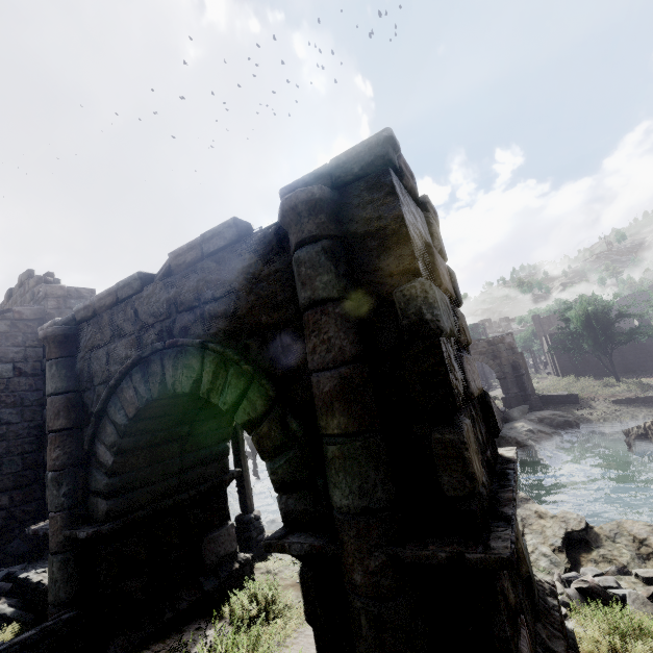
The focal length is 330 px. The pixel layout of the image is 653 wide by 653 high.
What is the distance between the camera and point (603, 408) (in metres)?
24.6

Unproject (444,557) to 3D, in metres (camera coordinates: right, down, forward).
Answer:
(0.90, 1.75, 2.55)

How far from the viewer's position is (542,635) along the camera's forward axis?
3.62 metres

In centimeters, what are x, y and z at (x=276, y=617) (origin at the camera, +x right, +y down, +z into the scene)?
(-87, 504, 585)

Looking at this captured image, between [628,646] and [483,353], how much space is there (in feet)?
92.2

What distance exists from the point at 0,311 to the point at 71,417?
6.57 m

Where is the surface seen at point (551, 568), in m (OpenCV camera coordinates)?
(5.57, 5.95, 8.29)

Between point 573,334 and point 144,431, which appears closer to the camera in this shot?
point 144,431

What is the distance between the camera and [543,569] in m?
8.42

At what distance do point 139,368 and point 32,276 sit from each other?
34.3 ft

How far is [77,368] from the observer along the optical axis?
5.99m

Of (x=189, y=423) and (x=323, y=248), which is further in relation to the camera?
(x=189, y=423)

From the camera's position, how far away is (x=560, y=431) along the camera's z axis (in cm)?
2256

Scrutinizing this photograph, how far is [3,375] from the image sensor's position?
898cm

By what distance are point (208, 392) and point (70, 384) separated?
345 cm

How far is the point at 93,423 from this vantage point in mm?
5497

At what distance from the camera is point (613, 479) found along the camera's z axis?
54.8 feet

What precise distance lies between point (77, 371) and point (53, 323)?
138 cm

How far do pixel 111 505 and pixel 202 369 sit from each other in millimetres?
3042

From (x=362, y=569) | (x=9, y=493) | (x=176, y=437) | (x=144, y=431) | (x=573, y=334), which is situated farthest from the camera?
(x=573, y=334)

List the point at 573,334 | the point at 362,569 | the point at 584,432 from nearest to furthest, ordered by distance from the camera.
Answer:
1. the point at 362,569
2. the point at 584,432
3. the point at 573,334

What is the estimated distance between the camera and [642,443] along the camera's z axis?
1803 centimetres

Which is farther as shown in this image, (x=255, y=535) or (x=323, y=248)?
(x=255, y=535)
